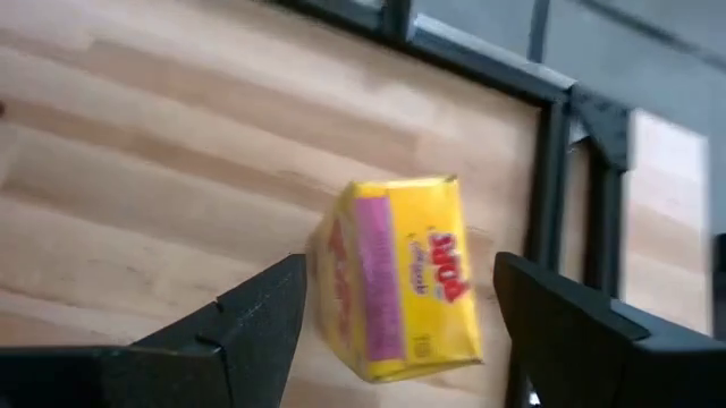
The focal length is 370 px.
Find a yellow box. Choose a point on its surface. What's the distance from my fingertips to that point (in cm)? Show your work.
Where the fingertips would meet: at (404, 267), depth ≈ 10.9 cm
Yellow box: at (387, 251), depth ≈ 13.0 cm
Ahead = object depth − fingertip depth = 13.0 − 10.9 = 2.1 cm
Right of the fingertips ≈ -0.4 cm
Down from the fingertips ≈ -0.2 cm
Distance = √(ahead² + right² + down²) = √(2.1² + (-0.4)² + (-0.2)²) = 2.1 cm
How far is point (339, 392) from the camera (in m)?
0.227
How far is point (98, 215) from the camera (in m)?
0.215
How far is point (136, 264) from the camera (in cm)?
21.4
